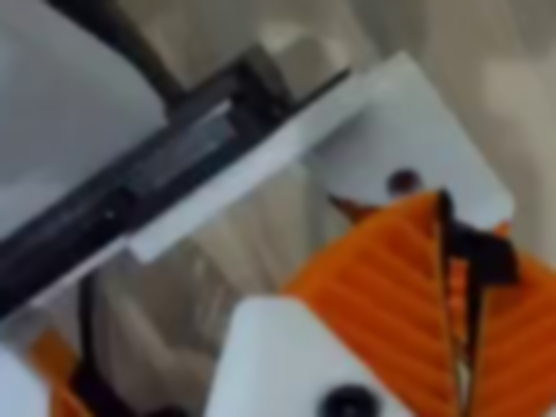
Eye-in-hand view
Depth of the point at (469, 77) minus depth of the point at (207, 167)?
roughly 0.171 m
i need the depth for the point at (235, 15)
roughly 0.395 m
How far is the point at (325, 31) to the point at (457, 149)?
roughly 0.181 m
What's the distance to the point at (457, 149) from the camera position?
roughly 0.225 m
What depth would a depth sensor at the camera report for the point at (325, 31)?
roughly 0.392 m
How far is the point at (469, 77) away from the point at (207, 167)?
roughly 0.208 m
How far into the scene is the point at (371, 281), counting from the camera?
roughly 0.173 m
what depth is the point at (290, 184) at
roughly 0.412 m
